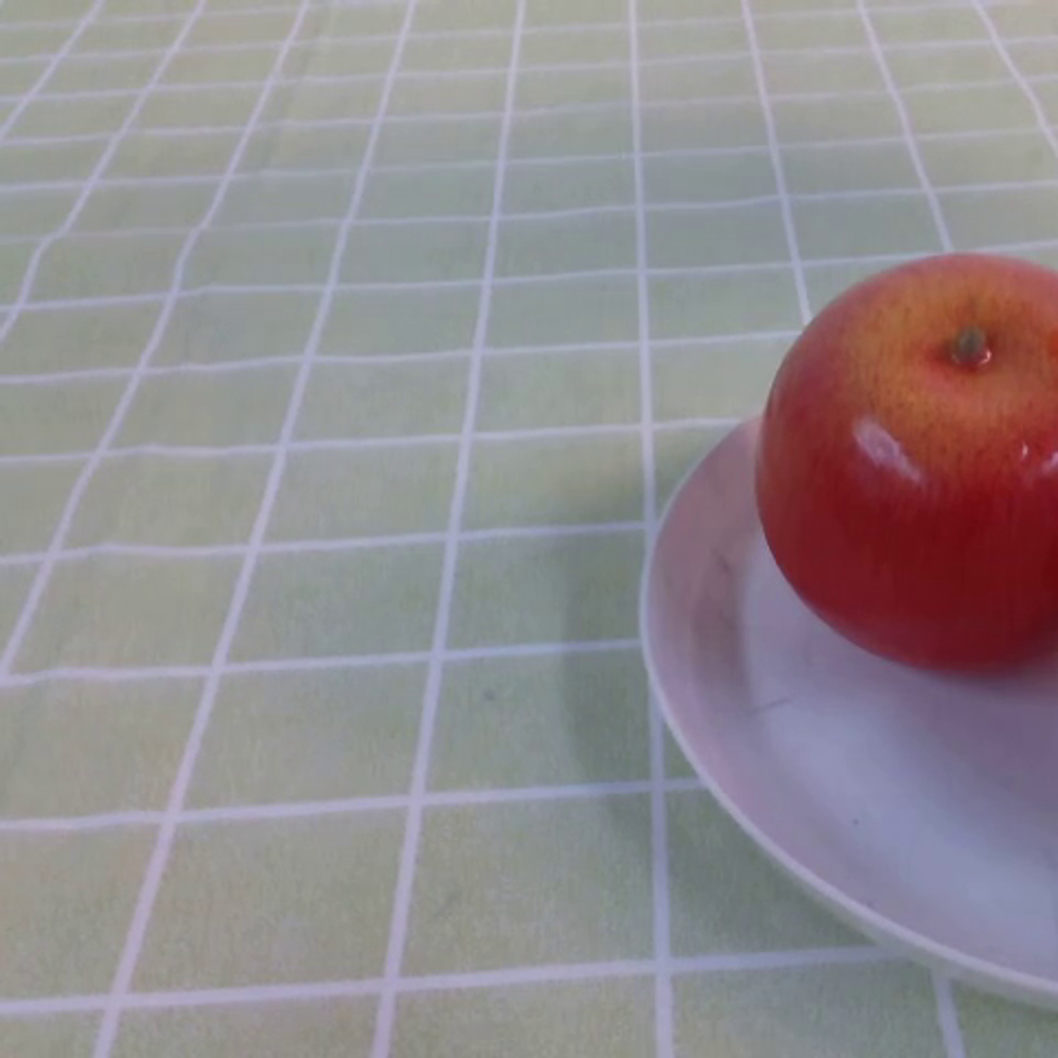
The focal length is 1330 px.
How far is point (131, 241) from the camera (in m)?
0.445
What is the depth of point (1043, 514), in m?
0.233
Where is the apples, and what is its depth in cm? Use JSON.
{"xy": [964, 459], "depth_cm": 23.2}
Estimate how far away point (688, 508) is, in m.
0.303
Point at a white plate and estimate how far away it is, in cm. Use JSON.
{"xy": [880, 816], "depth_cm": 25.6}
